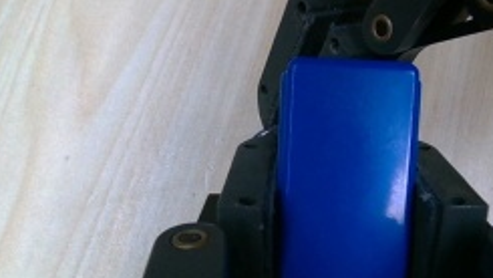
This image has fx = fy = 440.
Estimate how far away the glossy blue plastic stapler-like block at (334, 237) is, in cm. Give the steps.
Actual size ≈ 2.1 cm
Endpoints: (283, 236), (408, 240)
Apparent size = √((408 − 283)² + (240 − 236)²) = 125 px
Distance from the camera = focal length × actual size / apparent size = 440 × 2.1 / 125 = 7.4 cm
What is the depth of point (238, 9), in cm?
17.1
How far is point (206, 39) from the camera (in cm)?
16.8
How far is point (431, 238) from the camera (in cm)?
7.4
